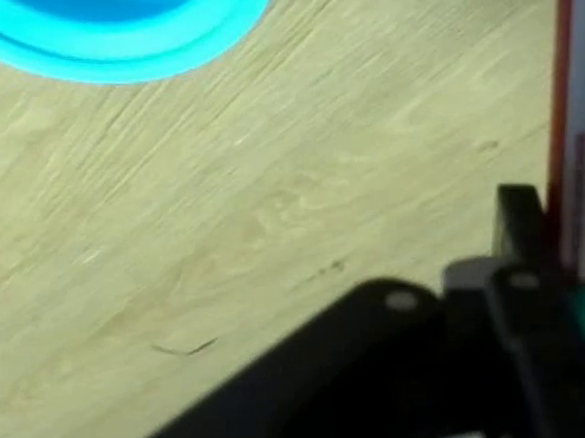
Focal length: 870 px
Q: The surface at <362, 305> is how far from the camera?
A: 11.9 cm
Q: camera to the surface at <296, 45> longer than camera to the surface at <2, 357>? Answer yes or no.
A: No
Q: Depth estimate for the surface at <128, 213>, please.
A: 41.5 cm
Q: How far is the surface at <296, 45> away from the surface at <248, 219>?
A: 10.9 cm
